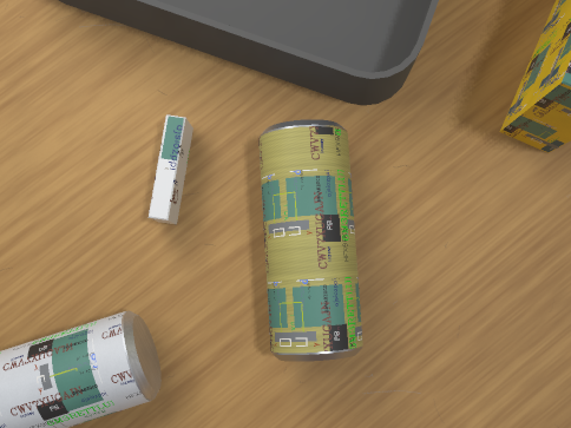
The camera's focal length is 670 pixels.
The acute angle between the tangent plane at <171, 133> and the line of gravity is 90 degrees.
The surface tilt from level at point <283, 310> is 41 degrees.
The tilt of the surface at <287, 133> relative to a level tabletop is 21 degrees.
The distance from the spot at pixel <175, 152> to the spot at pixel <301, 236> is 9.4 cm.
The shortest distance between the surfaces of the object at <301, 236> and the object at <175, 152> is 4.5 cm.
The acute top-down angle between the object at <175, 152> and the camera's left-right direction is 81 degrees.
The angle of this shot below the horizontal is 84 degrees.
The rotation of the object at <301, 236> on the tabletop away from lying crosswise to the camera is 87 degrees.
